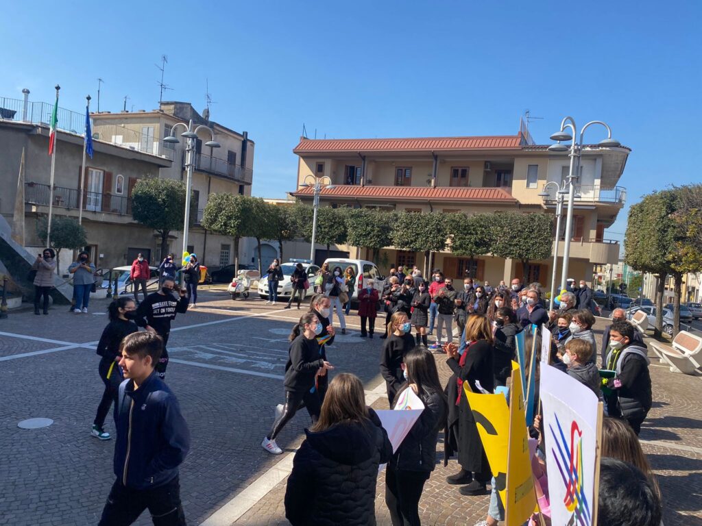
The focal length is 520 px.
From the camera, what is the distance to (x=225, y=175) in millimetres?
38781

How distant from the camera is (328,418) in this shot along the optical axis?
9.33 ft

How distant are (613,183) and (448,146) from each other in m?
12.4

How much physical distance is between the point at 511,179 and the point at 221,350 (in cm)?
2901

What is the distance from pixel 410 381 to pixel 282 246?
32.4m

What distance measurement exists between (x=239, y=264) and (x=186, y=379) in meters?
25.9

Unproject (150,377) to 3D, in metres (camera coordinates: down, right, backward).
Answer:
(0.71, -1.24, -3.22)

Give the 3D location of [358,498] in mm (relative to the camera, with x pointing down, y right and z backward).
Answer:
(1200, 40, -2641)

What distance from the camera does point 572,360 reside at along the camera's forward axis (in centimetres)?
479

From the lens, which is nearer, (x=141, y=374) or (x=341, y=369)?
(x=141, y=374)

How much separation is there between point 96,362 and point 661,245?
1696 cm

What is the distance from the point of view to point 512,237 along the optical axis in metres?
28.8

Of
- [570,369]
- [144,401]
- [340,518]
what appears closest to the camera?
[340,518]

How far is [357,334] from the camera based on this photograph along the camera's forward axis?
1368cm

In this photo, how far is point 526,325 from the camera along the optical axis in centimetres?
889

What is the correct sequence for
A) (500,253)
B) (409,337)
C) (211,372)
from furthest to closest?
(500,253) > (211,372) > (409,337)

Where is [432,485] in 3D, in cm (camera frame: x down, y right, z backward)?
(215, 79, -501)

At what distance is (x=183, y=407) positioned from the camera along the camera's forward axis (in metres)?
6.78

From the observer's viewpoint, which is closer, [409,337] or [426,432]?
[426,432]

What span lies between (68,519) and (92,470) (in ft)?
2.94

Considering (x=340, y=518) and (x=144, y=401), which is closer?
(x=340, y=518)

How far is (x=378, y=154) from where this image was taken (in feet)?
121

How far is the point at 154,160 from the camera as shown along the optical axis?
31.6 m
